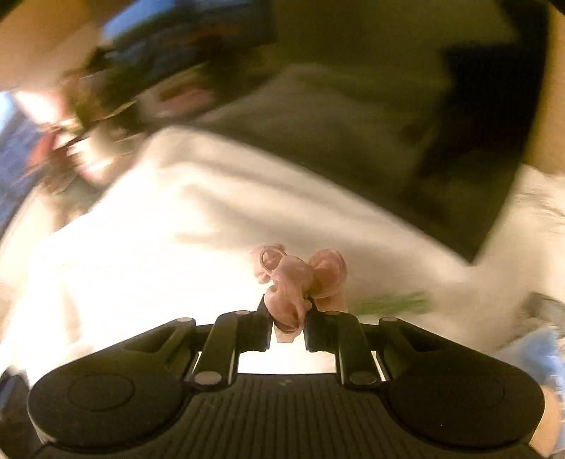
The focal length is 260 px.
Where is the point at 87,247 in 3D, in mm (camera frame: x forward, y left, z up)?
(434, 421, -12)

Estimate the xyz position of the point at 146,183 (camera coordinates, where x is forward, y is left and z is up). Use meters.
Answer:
(0.415, 0.253, 0.105)

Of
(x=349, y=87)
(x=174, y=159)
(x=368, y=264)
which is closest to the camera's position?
(x=349, y=87)

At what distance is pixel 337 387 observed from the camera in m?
0.054

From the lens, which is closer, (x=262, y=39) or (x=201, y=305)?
(x=262, y=39)

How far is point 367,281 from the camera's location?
0.745 ft

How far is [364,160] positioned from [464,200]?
0.080m

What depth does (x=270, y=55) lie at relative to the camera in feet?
0.544

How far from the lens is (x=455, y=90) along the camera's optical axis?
0.094m

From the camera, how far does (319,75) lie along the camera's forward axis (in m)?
0.152

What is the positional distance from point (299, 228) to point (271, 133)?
0.338 feet

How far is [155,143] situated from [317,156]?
49.0cm

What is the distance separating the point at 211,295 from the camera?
253 millimetres

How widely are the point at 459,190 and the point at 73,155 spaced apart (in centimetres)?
77.3

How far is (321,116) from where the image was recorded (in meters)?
0.184

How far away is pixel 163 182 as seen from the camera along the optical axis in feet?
1.263

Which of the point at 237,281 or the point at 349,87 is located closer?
the point at 349,87

